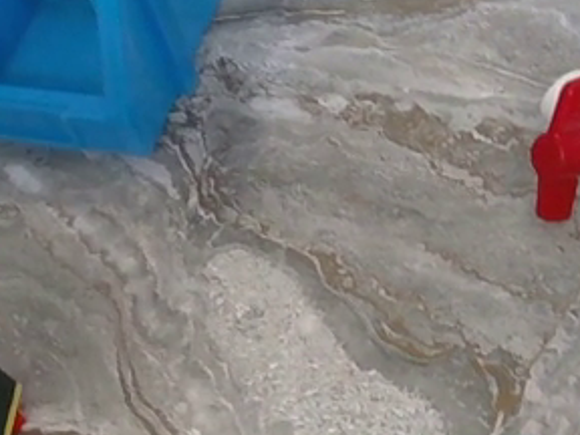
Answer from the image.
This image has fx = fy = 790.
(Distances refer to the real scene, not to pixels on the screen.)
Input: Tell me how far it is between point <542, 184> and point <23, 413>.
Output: About 27.6 centimeters
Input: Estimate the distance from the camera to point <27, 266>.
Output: About 42.9 centimeters
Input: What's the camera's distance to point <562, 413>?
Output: About 34.2 centimeters
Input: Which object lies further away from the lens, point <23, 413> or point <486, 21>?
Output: Point <486, 21>
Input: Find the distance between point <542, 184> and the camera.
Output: About 37.4 centimeters
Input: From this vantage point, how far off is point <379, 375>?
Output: About 36.4 centimeters
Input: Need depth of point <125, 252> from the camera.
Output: About 42.3 centimeters
